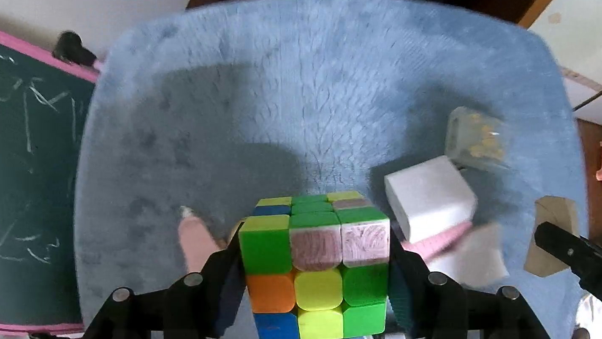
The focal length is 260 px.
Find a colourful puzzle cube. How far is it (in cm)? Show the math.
Position in the image: (313, 233)
Endpoints: (290, 243), (340, 240)
Apparent size = √((340 - 290)² + (243 - 240)²) = 50 px
Actual size ≈ 1.9 cm
Depth = focal length · actual size / apparent size = 260 · 1.9 / 50 = 9.9 cm
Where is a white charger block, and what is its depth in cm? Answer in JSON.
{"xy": [430, 199], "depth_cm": 16.0}
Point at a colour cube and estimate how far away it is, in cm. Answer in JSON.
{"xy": [315, 254], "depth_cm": 9.2}
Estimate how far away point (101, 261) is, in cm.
20.1
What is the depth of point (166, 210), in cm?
20.9
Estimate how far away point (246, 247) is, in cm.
9.2
